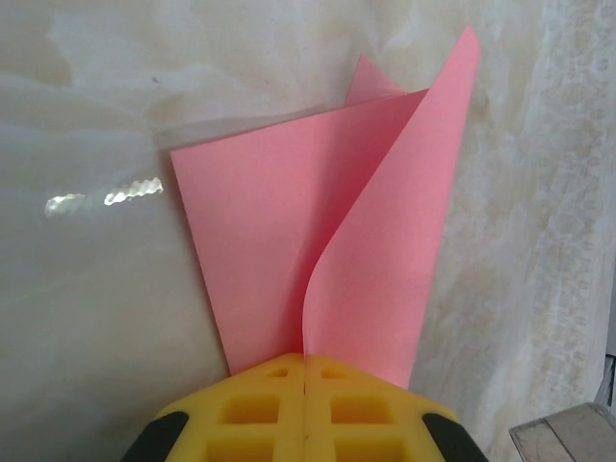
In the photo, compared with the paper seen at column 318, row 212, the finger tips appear lower.
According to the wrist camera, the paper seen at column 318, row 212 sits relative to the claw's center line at 1.5 inches up.
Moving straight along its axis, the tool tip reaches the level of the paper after 0.5 inches.
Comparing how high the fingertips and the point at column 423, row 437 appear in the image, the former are higher.
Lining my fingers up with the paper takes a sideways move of 0.1 inches right.
